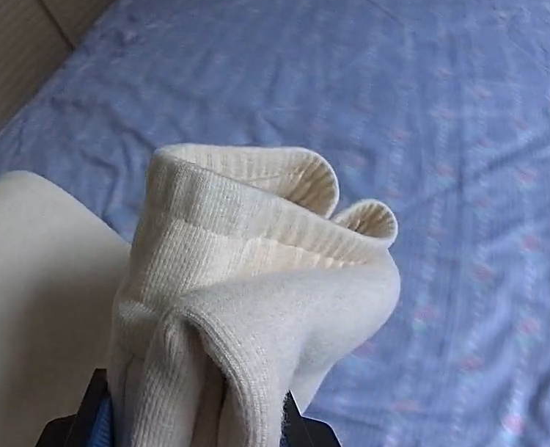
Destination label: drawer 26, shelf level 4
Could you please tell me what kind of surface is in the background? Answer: A blue patterned cloth, likely a bedsheet
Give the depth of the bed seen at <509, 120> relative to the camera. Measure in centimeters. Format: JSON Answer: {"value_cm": 49.6}
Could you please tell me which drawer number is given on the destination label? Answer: Drawer 26
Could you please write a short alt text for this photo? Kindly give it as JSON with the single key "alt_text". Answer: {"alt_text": "A cream knitted item with a ribbed edge held up above patterned blue fabric"}
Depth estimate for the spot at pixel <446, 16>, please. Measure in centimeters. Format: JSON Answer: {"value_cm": 65.3}
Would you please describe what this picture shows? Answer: A folded, cream-coloured knitted item with a ribbed band is held up by a gripper over a blue cloth with a small pink pattern, with another pale item at the left.
